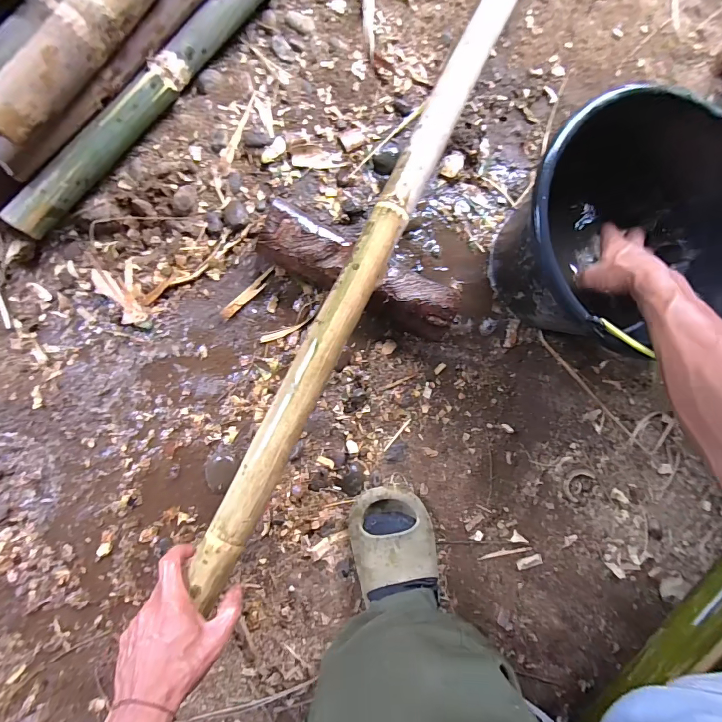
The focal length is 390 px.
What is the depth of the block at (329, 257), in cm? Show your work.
Endpoints: (264, 225), (453, 322)
Actual size ≈ 28.1 cm
Size in pixels = √((453 − 264)² + (322 − 225)²) = 212 px
Distance from the camera = focal length × actual size / size in pixels = 390 × 28.1 / 212 = 51.7 cm
